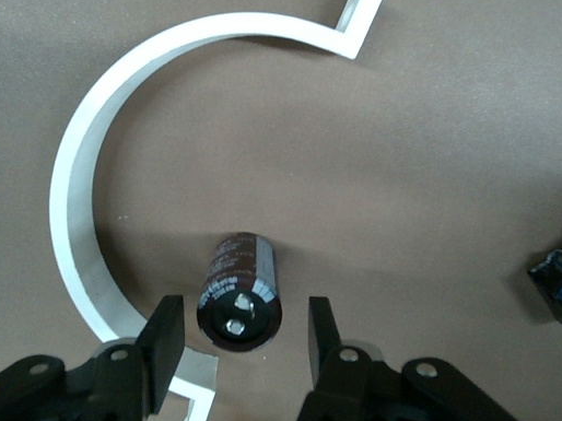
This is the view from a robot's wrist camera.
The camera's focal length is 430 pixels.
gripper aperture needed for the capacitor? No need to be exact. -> ~1 inch.
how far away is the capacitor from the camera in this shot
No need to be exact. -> ~6 inches.
